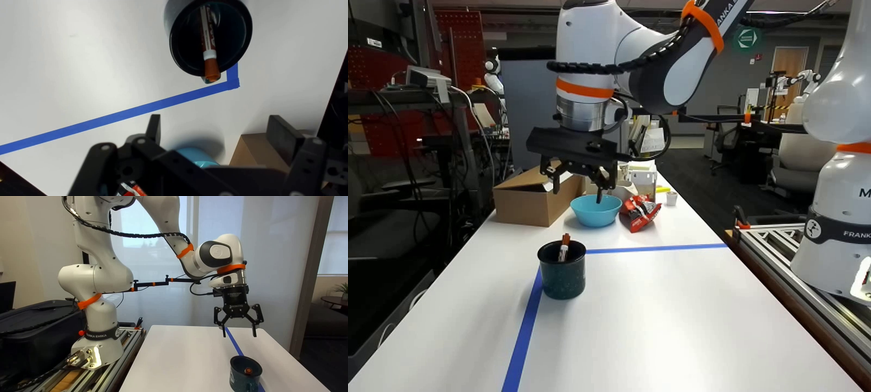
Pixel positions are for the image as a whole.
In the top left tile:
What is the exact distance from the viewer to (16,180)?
0.466 metres

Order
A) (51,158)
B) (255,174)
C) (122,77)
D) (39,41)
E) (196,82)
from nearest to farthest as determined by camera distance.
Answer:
1. (255,174)
2. (39,41)
3. (122,77)
4. (196,82)
5. (51,158)

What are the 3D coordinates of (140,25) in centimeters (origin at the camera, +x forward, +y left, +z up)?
(30.7, 5.3, 11.3)

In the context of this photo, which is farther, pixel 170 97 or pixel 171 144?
pixel 171 144

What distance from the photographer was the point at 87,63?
32.9 centimetres

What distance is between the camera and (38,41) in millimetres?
295

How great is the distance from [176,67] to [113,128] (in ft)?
0.627

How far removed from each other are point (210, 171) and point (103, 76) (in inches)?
11.84

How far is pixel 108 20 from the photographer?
0.969ft

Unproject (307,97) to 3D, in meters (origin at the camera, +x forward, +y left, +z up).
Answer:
(0.467, -0.309, 0.004)

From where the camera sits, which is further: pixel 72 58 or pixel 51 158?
pixel 51 158

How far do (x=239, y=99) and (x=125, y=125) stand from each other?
0.253 meters

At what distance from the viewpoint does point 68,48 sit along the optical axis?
0.308 metres

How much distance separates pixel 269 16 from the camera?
1.089 feet

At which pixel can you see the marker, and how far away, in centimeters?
[209,45], 25.4 centimeters

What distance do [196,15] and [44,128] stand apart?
1.159 feet

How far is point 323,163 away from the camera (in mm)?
90

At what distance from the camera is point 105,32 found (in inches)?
11.99
